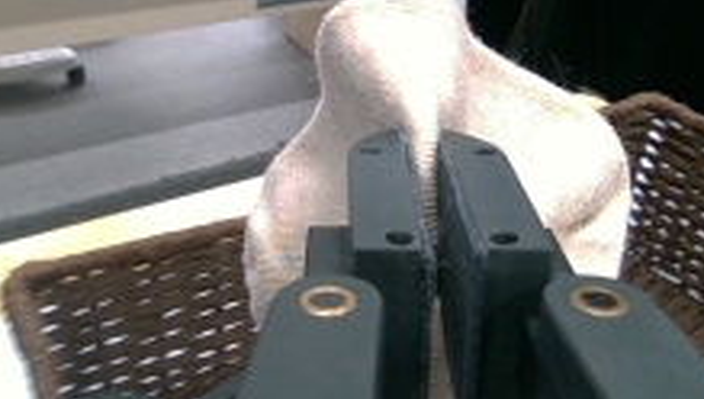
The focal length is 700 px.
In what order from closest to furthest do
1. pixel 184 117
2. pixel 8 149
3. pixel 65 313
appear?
pixel 65 313 → pixel 8 149 → pixel 184 117

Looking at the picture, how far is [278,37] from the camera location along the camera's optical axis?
7.538ft

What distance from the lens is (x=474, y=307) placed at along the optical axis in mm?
81

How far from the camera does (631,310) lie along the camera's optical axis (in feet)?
0.229

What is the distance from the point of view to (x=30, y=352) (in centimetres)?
23.5

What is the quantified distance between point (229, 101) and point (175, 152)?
29.1cm

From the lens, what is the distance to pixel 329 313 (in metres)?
0.069

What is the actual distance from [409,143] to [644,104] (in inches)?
14.15

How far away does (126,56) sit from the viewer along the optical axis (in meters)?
2.106

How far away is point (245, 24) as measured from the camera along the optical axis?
2.363 metres

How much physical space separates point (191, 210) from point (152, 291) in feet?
0.711

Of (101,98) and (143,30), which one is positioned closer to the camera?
(143,30)

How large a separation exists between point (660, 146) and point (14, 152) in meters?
1.579

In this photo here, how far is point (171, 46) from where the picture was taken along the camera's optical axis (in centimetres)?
218.1

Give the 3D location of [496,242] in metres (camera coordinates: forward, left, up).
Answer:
(0.081, -0.017, -0.005)

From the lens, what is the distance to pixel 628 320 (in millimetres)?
68

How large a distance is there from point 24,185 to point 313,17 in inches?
37.90

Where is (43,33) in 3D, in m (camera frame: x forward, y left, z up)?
(1.370, 0.618, 0.332)

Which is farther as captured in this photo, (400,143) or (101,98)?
(101,98)

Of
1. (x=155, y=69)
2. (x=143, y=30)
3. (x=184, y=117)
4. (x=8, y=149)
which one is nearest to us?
(x=143, y=30)

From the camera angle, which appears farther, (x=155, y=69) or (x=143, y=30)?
(x=155, y=69)

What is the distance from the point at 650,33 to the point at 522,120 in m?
1.539

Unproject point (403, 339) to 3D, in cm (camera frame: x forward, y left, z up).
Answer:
(8.3, -0.6, -1.6)
